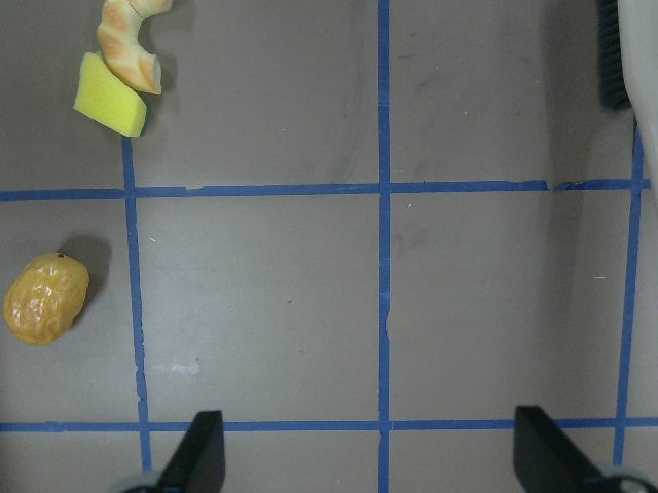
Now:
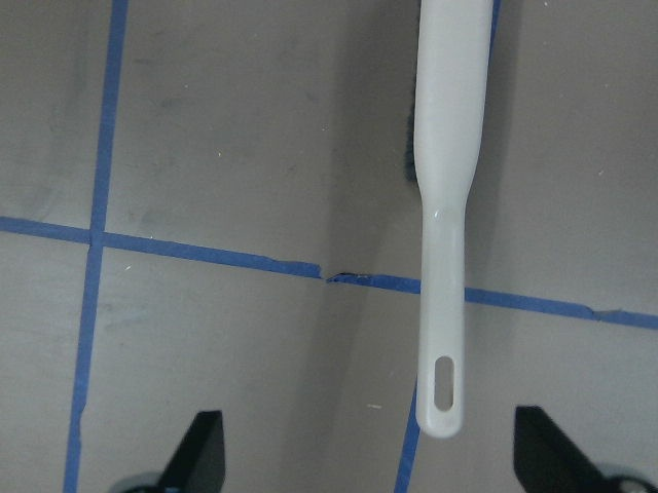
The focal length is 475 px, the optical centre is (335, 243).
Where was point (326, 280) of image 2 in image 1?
[552, 190]
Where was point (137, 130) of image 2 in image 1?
[405, 107]
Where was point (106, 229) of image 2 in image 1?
[391, 180]
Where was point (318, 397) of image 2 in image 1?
[556, 278]
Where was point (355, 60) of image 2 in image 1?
[553, 28]
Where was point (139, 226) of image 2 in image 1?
[414, 174]
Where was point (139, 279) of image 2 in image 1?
[417, 213]
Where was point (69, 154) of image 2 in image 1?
[359, 132]
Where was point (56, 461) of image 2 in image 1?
[370, 357]
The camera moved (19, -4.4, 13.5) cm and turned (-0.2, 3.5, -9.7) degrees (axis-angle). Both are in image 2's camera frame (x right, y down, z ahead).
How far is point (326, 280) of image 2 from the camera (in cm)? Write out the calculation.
Match in image 1: (552, 190)
Lens distortion: small
Corrected for the turn = (552, 190) rotated by (0.2, -3.5, 9.7) degrees = (524, 224)
Parallax in x = 524 - 326 = 198 px
Pixels from centre = 524 - 335 = 189 px
Depth = (focal length × move right - pixels from centre × move ahead) / parallax = (475 × 19 - 189 × 13.5) / 198 = (9025 - 2551.5) / 198 = 6473.5 / 198 = 32.7 cm
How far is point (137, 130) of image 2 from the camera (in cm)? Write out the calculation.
Match in image 1: (405, 107)
Lens distortion: small
Corrected for the turn = (405, 107) rotated by (0.2, -3.5, 9.7) degrees = (398, 118)
Parallax in x = 398 - 137 = 261 px
Pixels from centre = 398 - 335 = 63 px
Depth = (focal length × move right - pixels from centre × move ahead) / parallax = (475 × 19 - 63 × 13.5) / 261 = (9025 - 850.5) / 261 = 8174.5 / 261 = 31.3 cm
